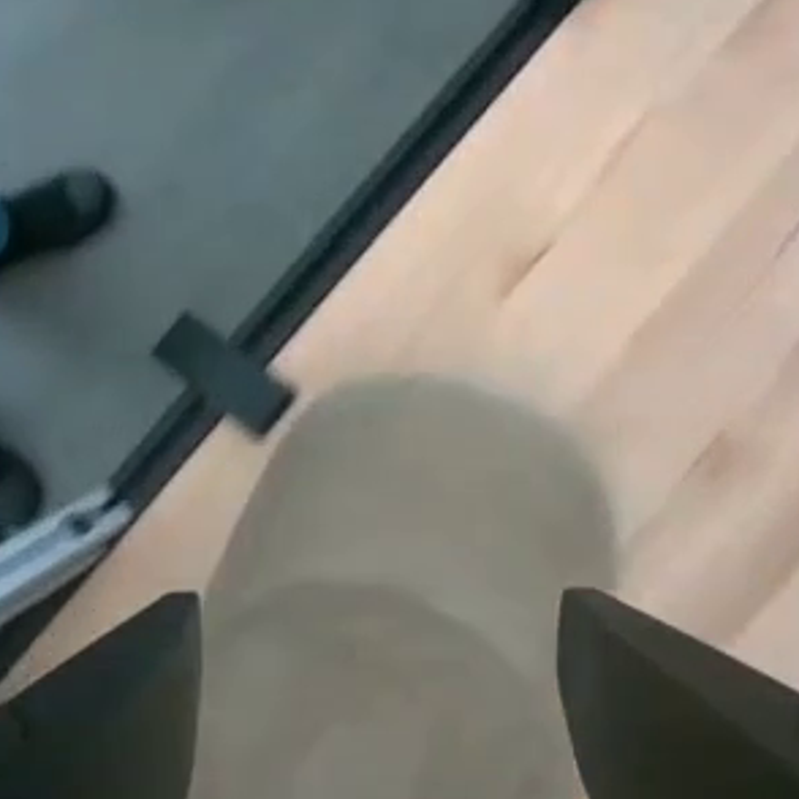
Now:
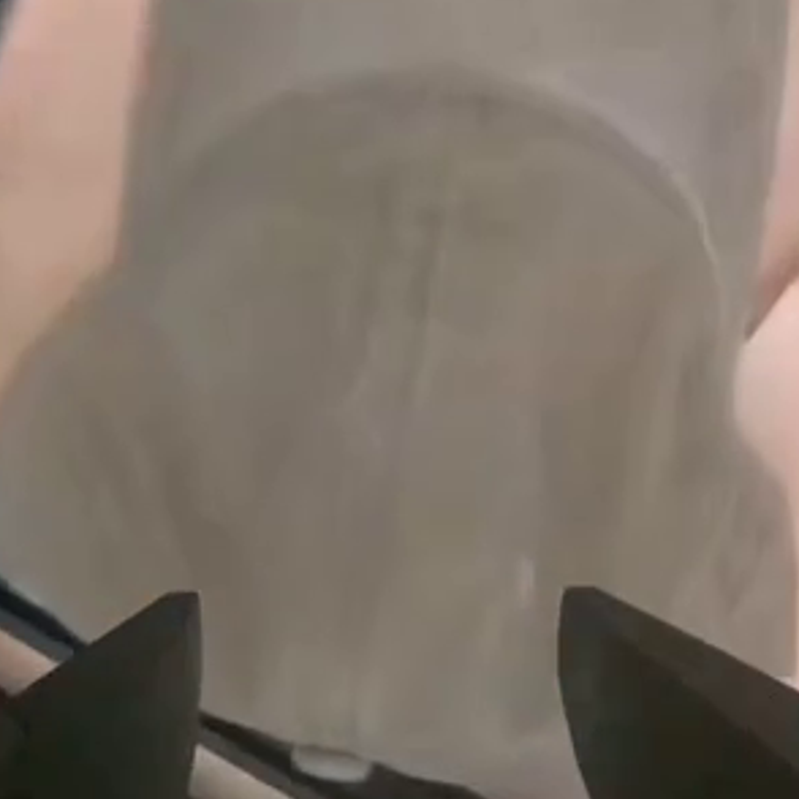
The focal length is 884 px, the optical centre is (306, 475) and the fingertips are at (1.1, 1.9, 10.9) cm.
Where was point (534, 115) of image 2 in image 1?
[440, 624]
